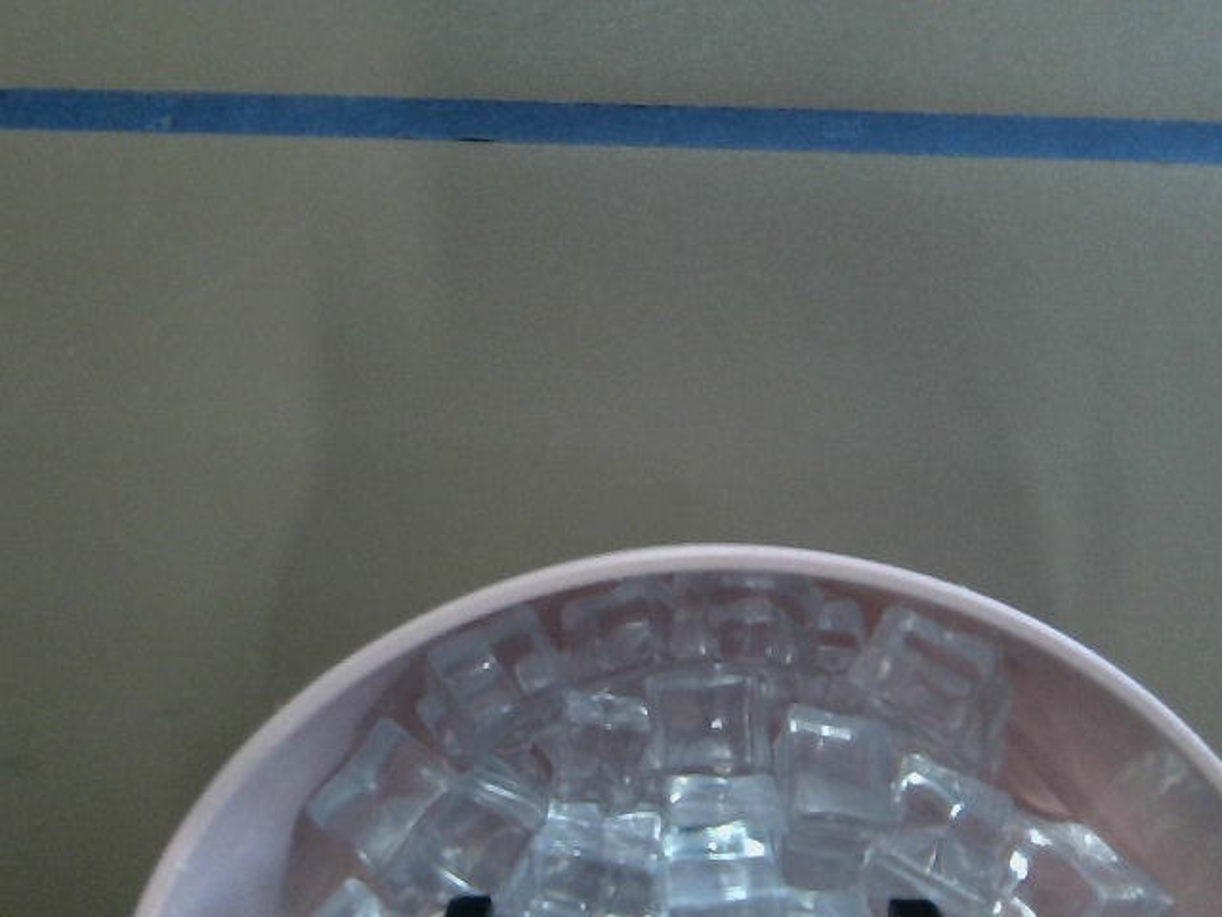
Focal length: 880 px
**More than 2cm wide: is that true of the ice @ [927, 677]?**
yes

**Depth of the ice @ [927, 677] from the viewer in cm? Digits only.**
17.3

